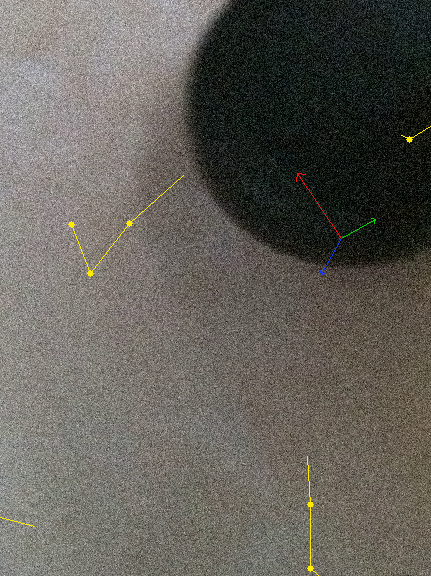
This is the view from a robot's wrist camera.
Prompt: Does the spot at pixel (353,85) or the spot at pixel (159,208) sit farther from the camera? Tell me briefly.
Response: The more distant is the spot at pixel (159,208).

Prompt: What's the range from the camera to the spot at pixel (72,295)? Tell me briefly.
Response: Roughly 0.127 m.

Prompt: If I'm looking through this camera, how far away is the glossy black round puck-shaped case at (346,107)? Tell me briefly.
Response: Roughly 0.107 m.

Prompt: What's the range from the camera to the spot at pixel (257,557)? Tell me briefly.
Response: Looks like 0.115 m.

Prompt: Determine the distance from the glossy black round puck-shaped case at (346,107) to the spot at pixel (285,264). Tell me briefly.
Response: It comes to 0.028 m.

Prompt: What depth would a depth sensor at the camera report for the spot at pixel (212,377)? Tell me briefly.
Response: That's 0.121 m.

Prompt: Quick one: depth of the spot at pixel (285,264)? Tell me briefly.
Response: Maybe 0.124 m.

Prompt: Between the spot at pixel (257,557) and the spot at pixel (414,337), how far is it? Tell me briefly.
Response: That's roughly 0.039 m.

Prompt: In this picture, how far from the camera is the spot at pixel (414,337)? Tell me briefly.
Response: Estimated at 0.119 m.

